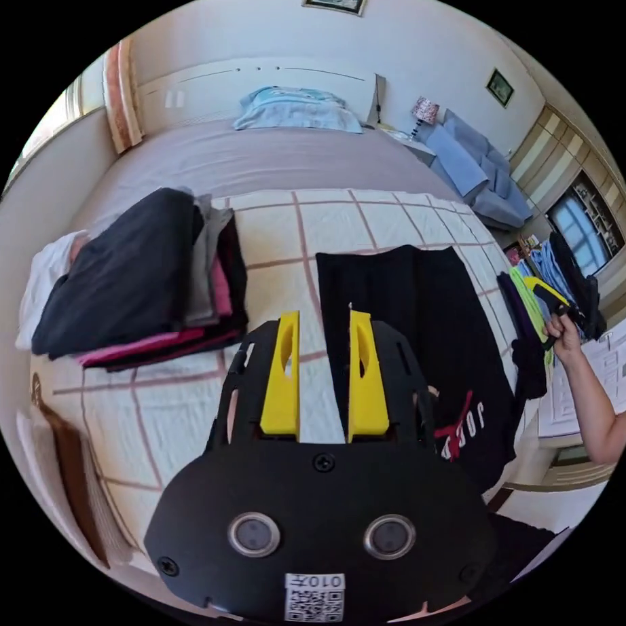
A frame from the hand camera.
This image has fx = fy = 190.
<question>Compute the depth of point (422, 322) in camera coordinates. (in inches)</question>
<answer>Estimated at 13.5 inches.</answer>
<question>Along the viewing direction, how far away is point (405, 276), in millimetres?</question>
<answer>It's roughly 375 millimetres from the lens.</answer>
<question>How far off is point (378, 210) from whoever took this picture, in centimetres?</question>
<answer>Depth: 47.1 centimetres.</answer>
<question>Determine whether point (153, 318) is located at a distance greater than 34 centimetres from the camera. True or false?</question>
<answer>false</answer>
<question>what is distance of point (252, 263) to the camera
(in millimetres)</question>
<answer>Its depth is about 343 millimetres.</answer>
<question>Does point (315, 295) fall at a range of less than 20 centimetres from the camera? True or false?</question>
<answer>false</answer>
